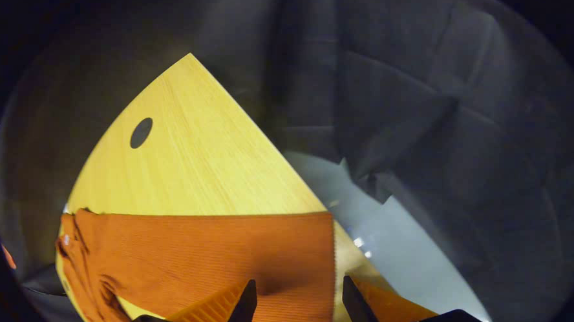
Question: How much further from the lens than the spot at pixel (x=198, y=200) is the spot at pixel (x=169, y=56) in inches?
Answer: Approximately 4.9 inches.

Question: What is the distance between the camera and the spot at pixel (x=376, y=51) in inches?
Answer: Approximately 14.0 inches.

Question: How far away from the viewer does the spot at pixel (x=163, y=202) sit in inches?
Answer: Approximately 7.5 inches.

